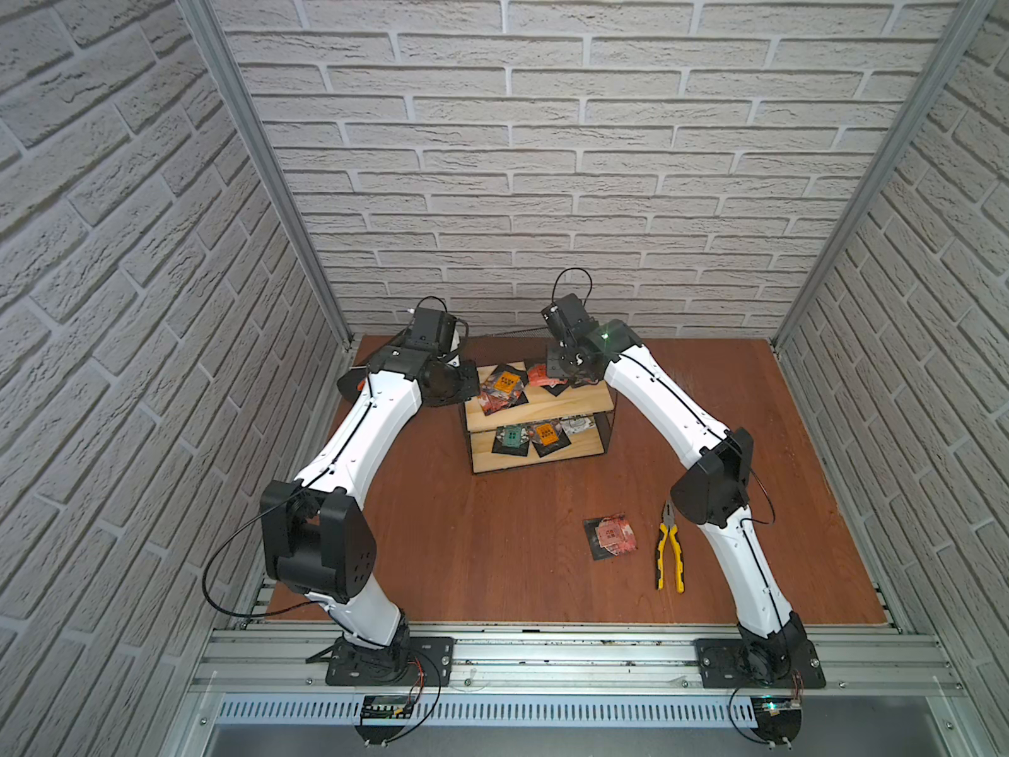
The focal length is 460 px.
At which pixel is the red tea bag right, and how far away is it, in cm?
(610, 535), 88.4 cm
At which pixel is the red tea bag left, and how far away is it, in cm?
(490, 403), 88.3 cm
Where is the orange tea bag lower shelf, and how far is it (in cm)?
(547, 438), 100.1 cm
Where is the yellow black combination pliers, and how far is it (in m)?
(668, 528), 0.892 m
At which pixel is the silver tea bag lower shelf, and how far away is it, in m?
(571, 425), 1.029 m
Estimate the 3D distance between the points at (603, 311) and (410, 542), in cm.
72.6
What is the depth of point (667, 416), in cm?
60.6
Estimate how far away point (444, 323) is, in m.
0.685
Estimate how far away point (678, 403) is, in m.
0.610
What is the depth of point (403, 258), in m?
1.077
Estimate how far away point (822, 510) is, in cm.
93.0
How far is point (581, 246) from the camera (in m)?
1.059
